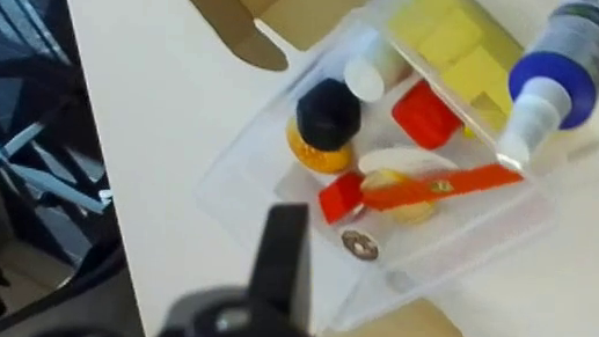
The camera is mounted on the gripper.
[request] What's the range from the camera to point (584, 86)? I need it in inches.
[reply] 17.9
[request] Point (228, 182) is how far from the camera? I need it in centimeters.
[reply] 93.4
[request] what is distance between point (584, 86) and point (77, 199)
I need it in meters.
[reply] 2.658
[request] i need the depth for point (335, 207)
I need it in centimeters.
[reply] 81.6
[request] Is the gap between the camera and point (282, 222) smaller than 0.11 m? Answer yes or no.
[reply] No.
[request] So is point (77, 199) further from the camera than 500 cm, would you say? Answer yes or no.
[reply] No.
